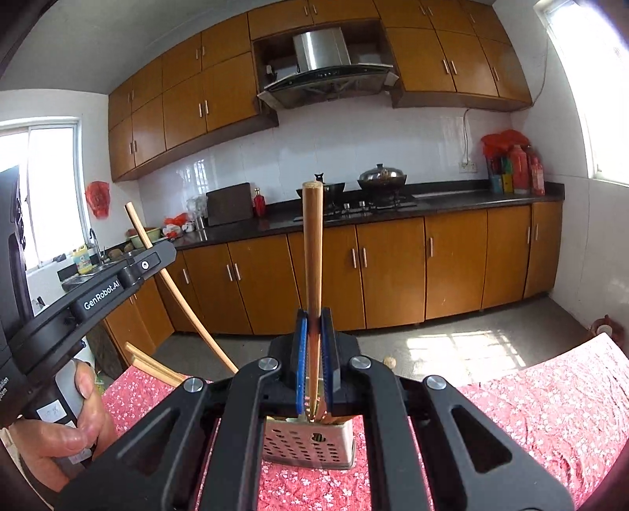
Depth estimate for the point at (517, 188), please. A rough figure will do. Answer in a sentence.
The depth is 125 cm.
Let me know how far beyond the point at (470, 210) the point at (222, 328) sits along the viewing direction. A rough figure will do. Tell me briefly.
Something like 50 cm.
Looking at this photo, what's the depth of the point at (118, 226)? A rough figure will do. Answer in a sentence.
It's 176 cm away.
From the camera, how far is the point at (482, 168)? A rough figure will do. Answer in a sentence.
I'd estimate 154 cm.
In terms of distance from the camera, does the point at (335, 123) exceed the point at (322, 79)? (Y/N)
Y
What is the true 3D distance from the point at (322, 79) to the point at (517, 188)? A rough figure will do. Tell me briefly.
Approximately 154 cm.
